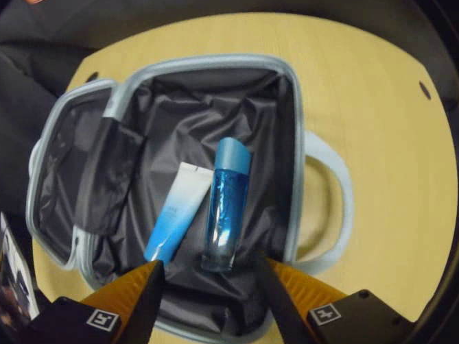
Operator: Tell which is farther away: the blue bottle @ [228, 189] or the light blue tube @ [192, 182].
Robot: The light blue tube
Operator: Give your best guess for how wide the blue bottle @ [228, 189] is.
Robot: 0.035 m
